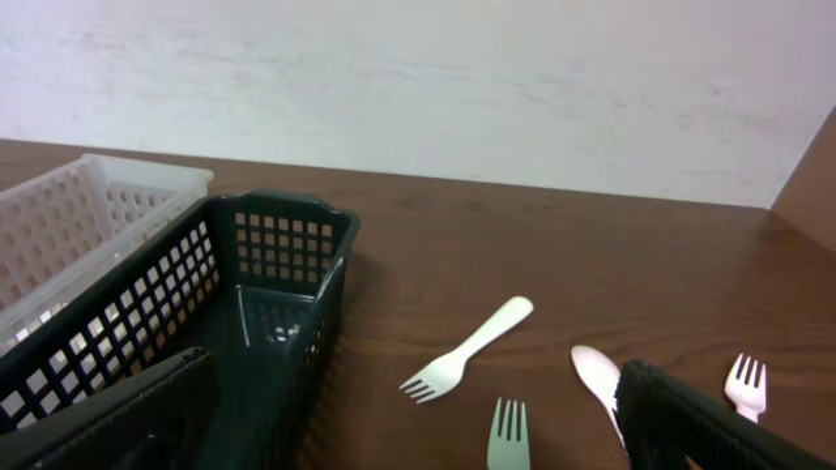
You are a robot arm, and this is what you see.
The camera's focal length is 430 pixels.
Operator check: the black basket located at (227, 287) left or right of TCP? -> Left
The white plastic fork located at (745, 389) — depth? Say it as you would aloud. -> Twelve inches
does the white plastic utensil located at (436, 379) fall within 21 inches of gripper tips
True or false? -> True
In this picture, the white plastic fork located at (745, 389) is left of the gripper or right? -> Right
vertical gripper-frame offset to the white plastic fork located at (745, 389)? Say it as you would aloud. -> Seven inches down
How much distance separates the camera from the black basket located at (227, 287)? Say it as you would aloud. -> Fourteen inches
